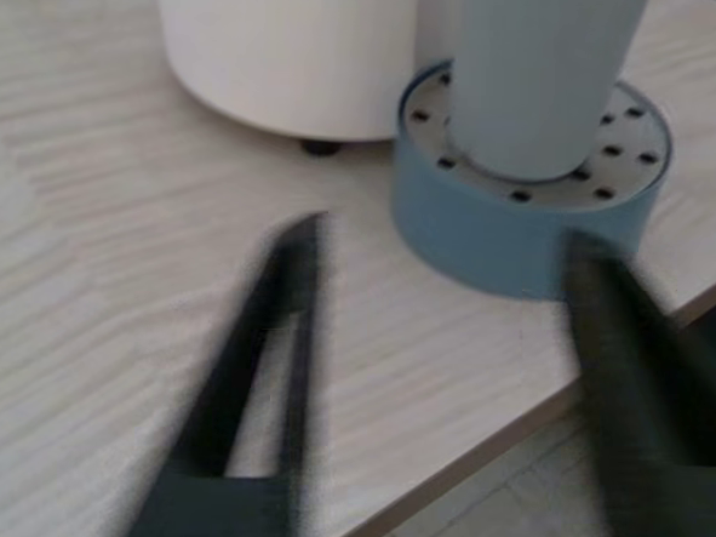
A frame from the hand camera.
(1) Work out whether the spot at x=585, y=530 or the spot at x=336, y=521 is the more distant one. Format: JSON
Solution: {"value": "spot at x=585, y=530"}
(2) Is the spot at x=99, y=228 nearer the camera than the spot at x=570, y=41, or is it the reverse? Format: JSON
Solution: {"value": "spot at x=570, y=41"}
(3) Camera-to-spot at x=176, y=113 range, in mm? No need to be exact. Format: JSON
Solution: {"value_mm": 427}
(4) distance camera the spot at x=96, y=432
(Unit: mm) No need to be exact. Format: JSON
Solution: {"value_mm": 281}
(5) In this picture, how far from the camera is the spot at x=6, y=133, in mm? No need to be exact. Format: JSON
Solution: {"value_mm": 410}
